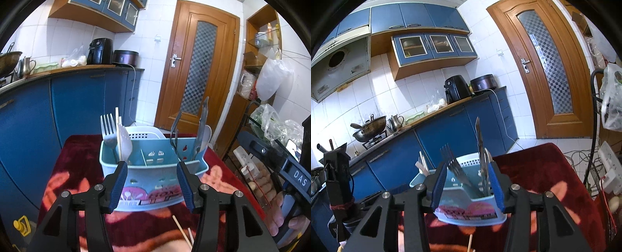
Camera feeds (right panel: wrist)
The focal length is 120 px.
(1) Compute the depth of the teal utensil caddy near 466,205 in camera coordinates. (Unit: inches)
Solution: 7.6
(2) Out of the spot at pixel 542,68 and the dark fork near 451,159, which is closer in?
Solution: dark fork near 451,159
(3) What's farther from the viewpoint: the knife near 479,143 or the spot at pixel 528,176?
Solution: spot at pixel 528,176
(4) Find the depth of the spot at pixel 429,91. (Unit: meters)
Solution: 1.294
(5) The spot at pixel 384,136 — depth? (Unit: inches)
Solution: 31.7
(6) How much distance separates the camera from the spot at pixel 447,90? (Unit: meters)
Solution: 1.192
